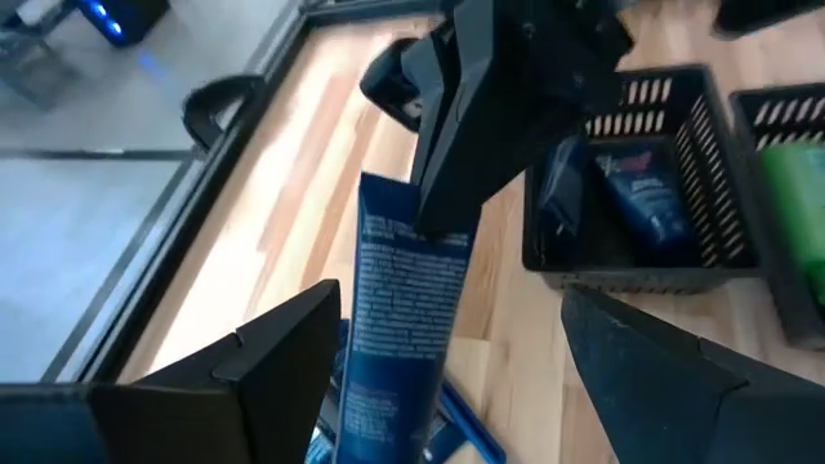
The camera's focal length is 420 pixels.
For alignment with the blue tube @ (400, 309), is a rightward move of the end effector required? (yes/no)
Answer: no
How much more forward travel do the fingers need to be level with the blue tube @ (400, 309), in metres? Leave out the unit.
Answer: 0.016
